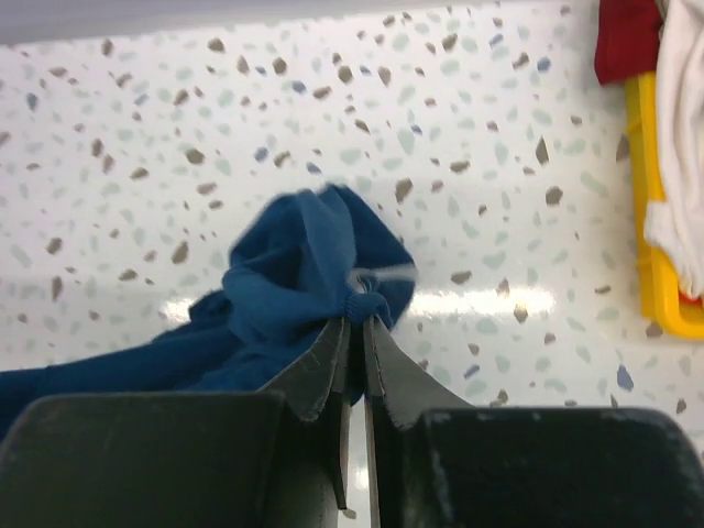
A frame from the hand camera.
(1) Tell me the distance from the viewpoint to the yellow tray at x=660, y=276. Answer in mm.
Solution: Looks like 324 millimetres.
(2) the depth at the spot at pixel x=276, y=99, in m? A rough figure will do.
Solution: About 0.45 metres from the camera.
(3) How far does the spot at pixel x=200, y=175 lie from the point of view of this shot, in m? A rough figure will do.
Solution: Around 0.44 metres.
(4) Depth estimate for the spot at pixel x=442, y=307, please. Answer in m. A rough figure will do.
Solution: Roughly 0.40 metres from the viewpoint.
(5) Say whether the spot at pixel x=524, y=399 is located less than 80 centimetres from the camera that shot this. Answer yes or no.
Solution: yes
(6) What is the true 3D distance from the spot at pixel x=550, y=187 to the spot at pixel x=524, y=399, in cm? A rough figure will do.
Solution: Best guess: 20 centimetres.
